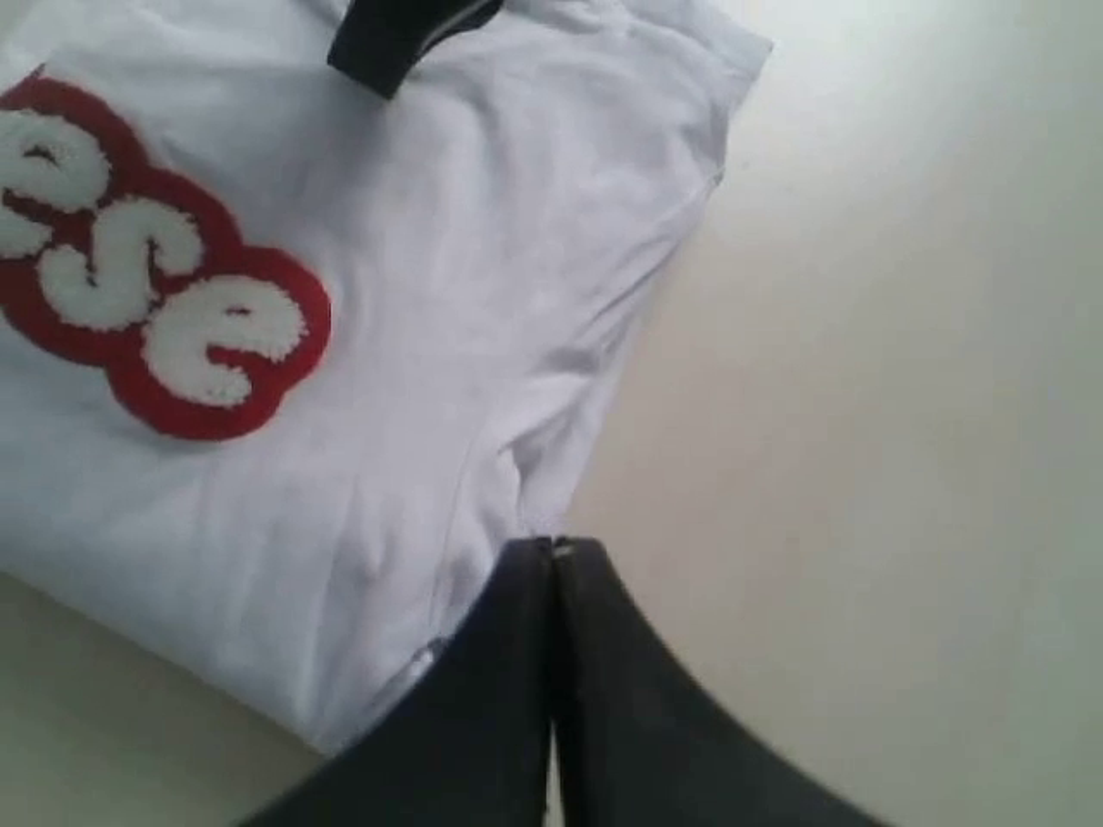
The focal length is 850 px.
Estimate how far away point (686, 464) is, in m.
0.302
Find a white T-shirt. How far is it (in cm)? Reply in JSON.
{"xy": [316, 331], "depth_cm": 26.7}
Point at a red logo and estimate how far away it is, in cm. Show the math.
Position in the image: (131, 276)
Endpoints: (55, 354), (196, 184)
Size in pixels = sqrt((196 - 55)**2 + (354 - 184)**2) = 221 px
True size ~ 6.6 cm
Distance = focal length * true size / size in pixels = 850 * 6.6 / 221 = 25.4 cm
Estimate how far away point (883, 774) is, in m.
0.279
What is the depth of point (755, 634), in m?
0.286
